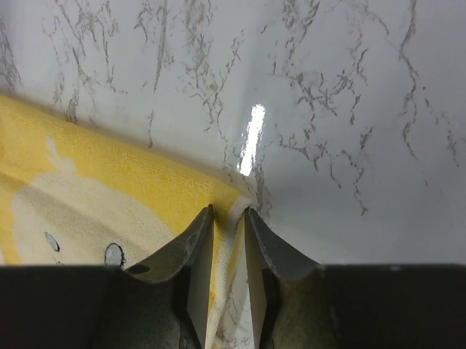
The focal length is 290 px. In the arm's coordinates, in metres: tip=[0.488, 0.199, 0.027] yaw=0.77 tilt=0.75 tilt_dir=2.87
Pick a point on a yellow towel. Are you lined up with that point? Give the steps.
Yellow towel: at (88, 198)
Spot straight below the gripper: (228, 214)
Error right in the image ≈ -0.114 m
Error up in the image ≈ -0.008 m (as if seen from straight overhead; perspective puts the point's pixel above the landing spot)
Image right, in the arm's axes = (cos(yaw), sin(yaw)) = (cos(0.77), sin(0.77)) = (0.718, 0.696)
Image up, in the arm's axes = (-sin(yaw), cos(yaw)) = (-0.696, 0.718)
Move = error right × image right + error up × image up = -0.114 × (0.718, 0.696) + (-0.008) × (-0.696, 0.718) = (-0.076, -0.085) m
New position = tip + move = (0.488, 0.199) + (-0.076, -0.085) = (0.412, 0.114) m
Length of the move = √((-0.076)² + (-0.085)²) = 0.114 m
Lined up (within 0.02 m)? 0.114 ≥ 0.02, so no
